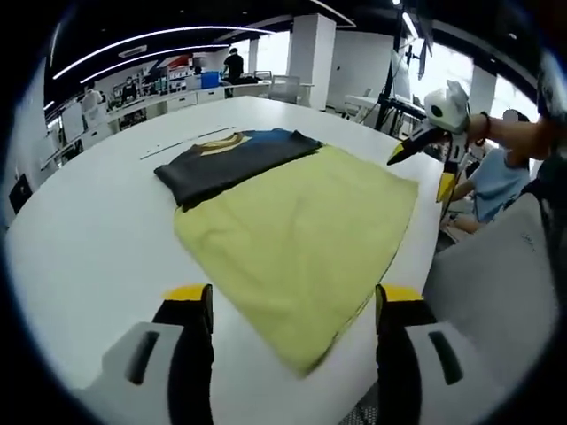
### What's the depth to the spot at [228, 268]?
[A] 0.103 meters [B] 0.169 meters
[B]

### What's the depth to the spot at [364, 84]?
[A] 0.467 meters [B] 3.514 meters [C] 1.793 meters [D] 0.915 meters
[B]

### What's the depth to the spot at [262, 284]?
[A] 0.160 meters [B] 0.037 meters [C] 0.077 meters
[A]

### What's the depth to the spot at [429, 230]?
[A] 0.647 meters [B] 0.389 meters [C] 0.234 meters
[C]

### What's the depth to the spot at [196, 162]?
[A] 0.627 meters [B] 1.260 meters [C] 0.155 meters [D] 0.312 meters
[D]

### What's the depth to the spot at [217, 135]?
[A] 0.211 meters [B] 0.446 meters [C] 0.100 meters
[B]

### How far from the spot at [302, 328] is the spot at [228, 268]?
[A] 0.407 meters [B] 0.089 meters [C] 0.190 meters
[B]

